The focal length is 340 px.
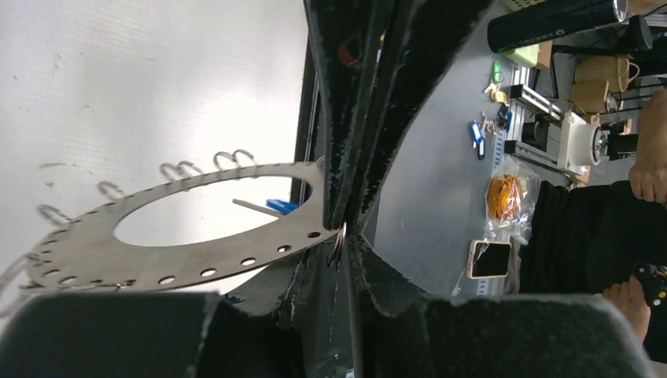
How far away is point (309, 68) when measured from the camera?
17.10 inches

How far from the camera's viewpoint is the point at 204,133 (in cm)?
35.9

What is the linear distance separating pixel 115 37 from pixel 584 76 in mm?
4180

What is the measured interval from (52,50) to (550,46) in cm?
338.0

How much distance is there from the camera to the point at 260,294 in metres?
0.075

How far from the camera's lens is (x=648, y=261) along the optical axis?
81.7cm

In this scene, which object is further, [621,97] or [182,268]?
[621,97]

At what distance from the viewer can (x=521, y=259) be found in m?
0.967

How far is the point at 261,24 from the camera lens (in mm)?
391

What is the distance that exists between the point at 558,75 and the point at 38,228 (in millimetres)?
3848

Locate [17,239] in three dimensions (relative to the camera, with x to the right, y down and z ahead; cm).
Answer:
(-26.0, 3.9, 27.4)

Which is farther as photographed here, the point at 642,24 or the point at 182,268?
the point at 642,24

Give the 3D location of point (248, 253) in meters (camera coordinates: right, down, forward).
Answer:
(-0.029, 0.020, 0.111)

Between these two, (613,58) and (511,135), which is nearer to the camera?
(511,135)

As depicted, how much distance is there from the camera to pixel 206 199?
36.5 cm

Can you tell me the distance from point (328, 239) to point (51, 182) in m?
0.296

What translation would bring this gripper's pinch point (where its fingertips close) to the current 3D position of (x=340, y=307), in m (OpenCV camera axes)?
(0.006, 0.148, 0.343)

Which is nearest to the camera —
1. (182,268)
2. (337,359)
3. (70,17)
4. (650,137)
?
(182,268)

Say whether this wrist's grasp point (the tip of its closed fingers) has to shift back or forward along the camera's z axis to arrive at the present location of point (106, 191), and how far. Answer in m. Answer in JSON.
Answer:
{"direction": "forward", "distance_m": 0.159}

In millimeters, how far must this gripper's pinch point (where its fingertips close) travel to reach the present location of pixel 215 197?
258

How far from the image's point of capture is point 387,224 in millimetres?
544

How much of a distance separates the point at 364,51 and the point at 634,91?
473.6 cm

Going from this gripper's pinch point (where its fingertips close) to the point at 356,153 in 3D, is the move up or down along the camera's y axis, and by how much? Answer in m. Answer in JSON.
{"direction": "up", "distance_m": 0.028}

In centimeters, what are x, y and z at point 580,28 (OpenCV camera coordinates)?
(42.6, -28.7, 59.3)

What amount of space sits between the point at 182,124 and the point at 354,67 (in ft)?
1.060

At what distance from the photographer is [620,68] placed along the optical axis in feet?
10.454

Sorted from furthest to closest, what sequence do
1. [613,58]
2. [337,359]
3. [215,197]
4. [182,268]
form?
[613,58] > [337,359] > [215,197] > [182,268]
